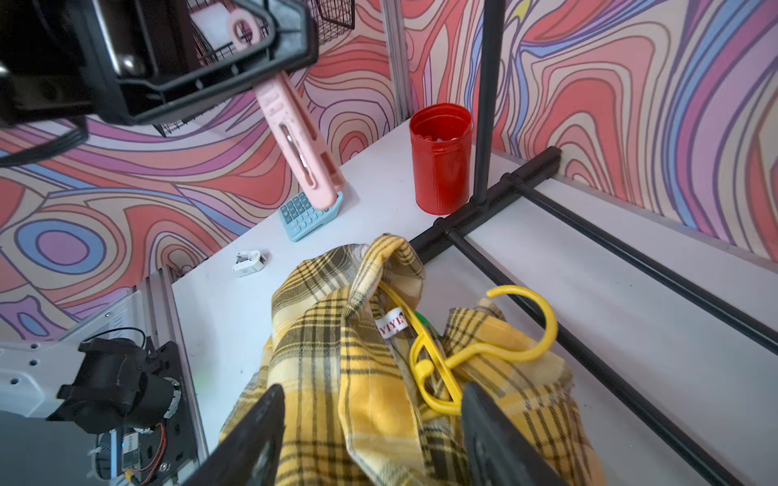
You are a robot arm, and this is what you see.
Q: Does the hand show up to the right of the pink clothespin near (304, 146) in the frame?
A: Yes
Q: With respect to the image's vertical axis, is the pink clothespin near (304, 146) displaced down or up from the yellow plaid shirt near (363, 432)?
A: Up
